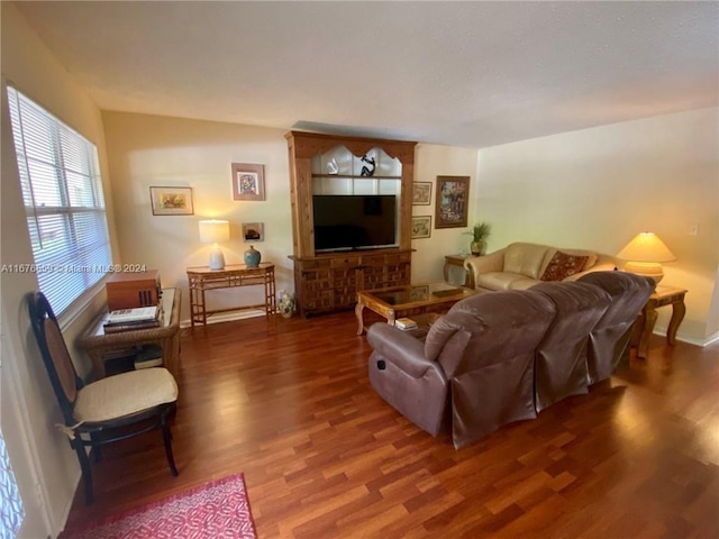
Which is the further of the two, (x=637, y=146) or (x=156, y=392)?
(x=637, y=146)

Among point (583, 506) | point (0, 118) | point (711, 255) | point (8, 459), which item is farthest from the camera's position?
point (711, 255)

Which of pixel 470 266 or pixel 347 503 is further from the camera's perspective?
pixel 470 266

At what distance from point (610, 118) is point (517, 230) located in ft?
6.12

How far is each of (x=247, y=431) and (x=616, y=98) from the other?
3999mm

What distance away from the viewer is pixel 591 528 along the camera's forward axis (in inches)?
58.6

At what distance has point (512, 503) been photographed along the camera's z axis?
5.31 feet

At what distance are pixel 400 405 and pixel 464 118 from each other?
2988mm

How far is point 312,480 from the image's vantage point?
1760 mm

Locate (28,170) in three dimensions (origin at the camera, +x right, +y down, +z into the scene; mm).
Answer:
(-1695, -509, 1684)

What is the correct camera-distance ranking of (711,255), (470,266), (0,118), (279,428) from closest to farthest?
(0,118) < (279,428) < (711,255) < (470,266)

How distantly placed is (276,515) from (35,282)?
1.60m

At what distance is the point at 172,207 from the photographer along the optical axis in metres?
3.71

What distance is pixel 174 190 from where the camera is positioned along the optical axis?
145 inches

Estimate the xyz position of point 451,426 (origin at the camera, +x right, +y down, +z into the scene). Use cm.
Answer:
(56, 96, 202)

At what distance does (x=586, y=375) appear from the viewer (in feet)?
8.24

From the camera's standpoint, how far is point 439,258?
561cm

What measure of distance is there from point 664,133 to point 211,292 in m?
5.32

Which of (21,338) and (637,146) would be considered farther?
(637,146)

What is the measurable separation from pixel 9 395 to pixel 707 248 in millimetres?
5283

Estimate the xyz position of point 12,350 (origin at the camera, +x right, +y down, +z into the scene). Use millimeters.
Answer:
(-1376, 323, 1305)

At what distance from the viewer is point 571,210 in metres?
4.35

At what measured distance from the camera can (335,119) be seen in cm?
358
